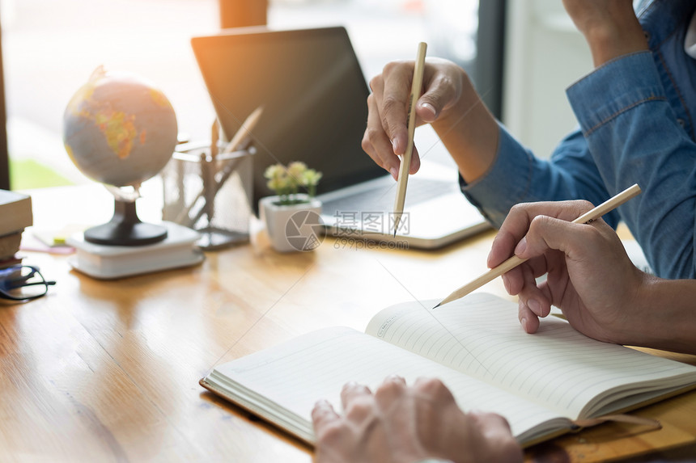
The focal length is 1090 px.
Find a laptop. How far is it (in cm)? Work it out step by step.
Pixel: (327, 133)
Opposite edges: (201, 36), (451, 242)
Span in pixels = √((451 - 201)² + (242 - 36)²) = 324 px
True span ≈ 35.1 cm
Depth = focal length × true span / span in pixels = 1090 × 35.1 / 324 = 118.1 cm
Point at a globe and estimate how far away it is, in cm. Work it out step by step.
Pixel: (120, 147)
Opposite edges: (113, 73), (128, 244)
Span in pixels = √((128 - 113)² + (244 - 73)²) = 172 px
True span ≈ 16.8 cm
Depth = focal length × true span / span in pixels = 1090 × 16.8 / 172 = 106.5 cm
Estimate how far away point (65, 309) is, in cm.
98.1
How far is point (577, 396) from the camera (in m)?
0.763
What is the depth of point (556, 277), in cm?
90.7
